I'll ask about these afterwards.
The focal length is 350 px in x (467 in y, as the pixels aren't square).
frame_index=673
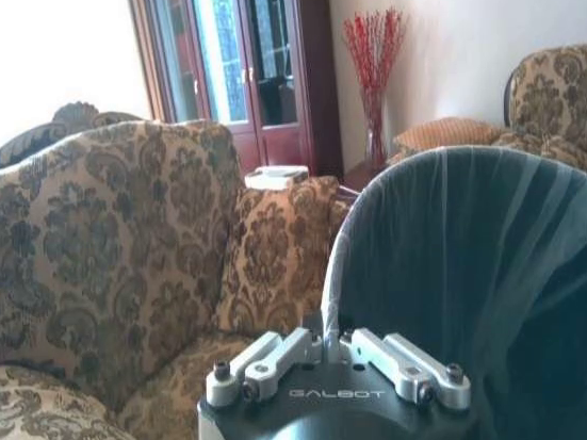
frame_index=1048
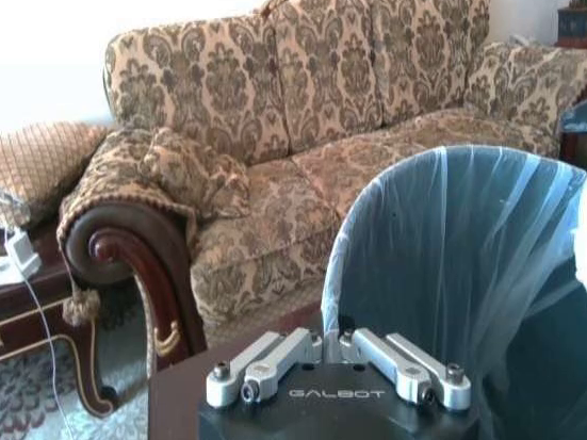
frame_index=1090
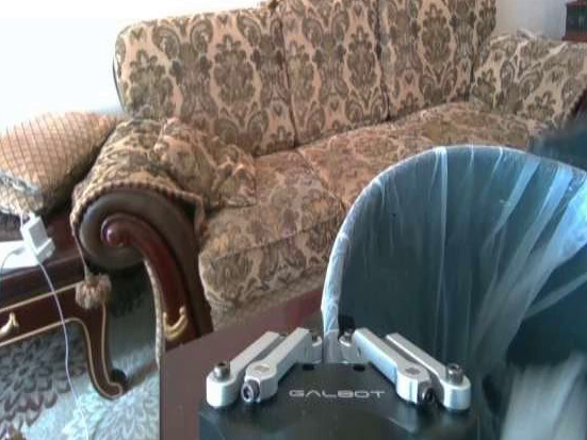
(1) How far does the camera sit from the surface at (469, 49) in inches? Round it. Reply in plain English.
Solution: By my estimate, the surface at (469, 49) is 76 inches from the camera.
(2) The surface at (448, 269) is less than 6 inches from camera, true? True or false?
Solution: False.
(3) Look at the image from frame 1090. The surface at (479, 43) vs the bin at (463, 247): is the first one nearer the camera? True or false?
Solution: False.
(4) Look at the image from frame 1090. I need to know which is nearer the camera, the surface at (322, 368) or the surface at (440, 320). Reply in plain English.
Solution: Measured from the camera, the closer of the surface at (322, 368) and the surface at (440, 320) is the surface at (322, 368).
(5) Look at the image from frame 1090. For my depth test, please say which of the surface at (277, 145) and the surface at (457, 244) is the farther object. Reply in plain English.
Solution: Depth comparison of the surface at (277, 145) and the surface at (457, 244): the farther is the surface at (277, 145).
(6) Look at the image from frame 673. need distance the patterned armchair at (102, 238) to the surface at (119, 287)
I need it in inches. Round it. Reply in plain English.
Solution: The Euclidean distance from the patterned armchair at (102, 238) to the surface at (119, 287) measures 5 inches.
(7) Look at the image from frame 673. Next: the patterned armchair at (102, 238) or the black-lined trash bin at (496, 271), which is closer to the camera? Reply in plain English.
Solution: For the patterned armchair at (102, 238) versus the black-lined trash bin at (496, 271), closer to the camera is the black-lined trash bin.
